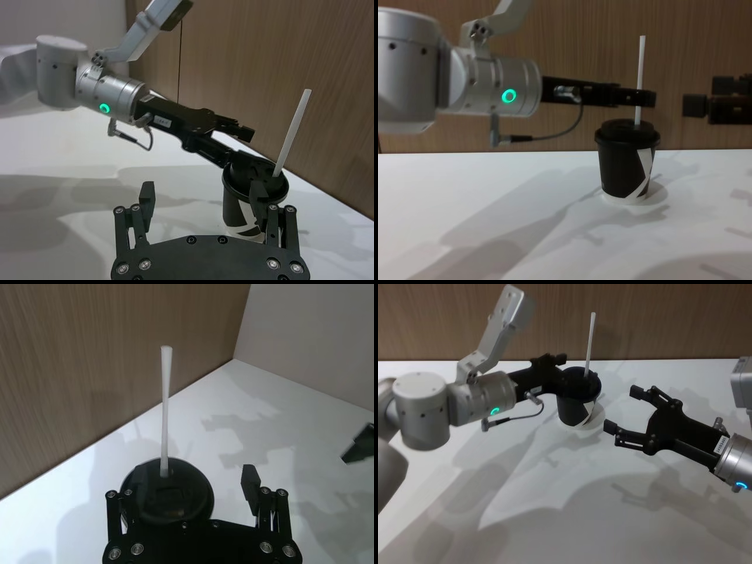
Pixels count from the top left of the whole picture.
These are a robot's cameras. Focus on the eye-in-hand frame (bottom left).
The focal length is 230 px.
Tell me: the lid located at x=176, y=488 or the spot at x=293, y=511, which is nearer the camera?
The lid located at x=176, y=488
Which is the far one, the spot at x=102, y=393 or the spot at x=197, y=438?
The spot at x=197, y=438
The spot at x=39, y=333 and the spot at x=131, y=330: which one is nearer to the camera?
The spot at x=39, y=333
